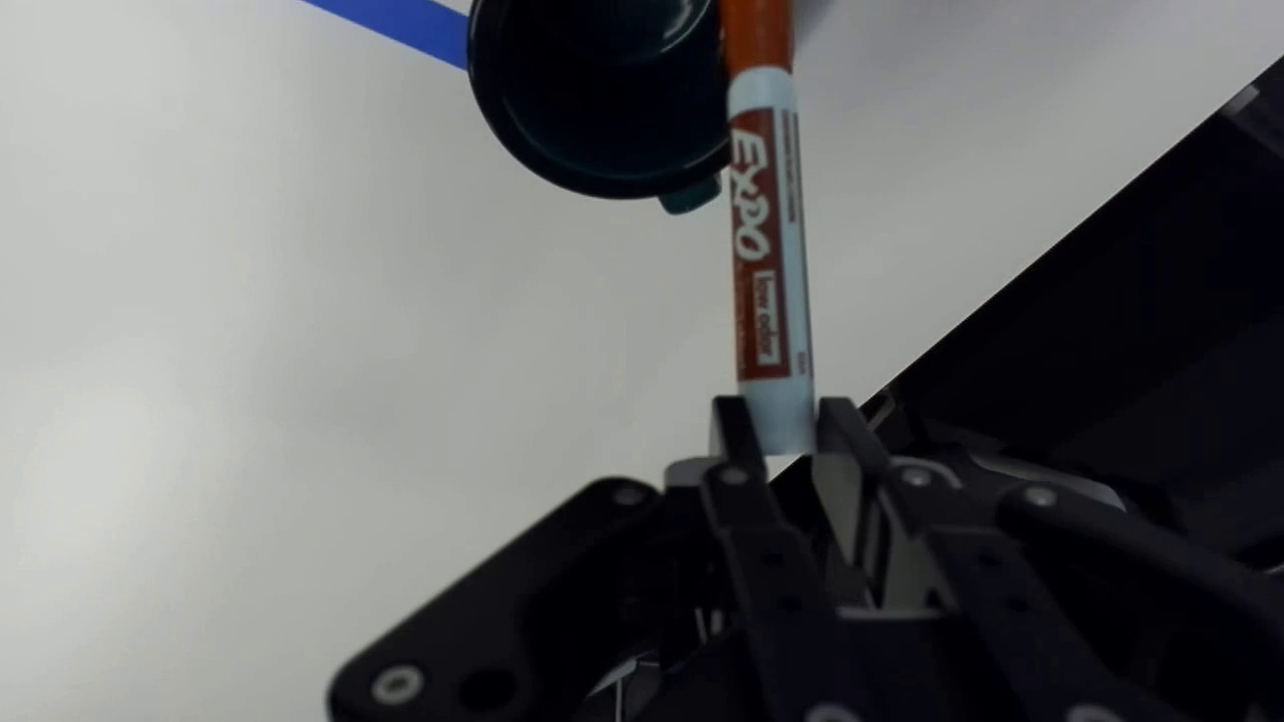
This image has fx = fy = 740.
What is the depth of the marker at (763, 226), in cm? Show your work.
Actual size ≈ 1.7 cm
Opposite edges: (731, 228), (803, 225)
Size in the image = √((803 - 731)² + (228 - 225)²) = 72 px
Depth = focal length · actual size / size in the image = 740 · 1.7 / 72 = 17.5 cm
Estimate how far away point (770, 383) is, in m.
0.170
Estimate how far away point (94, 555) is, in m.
0.637
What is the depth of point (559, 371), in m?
0.500
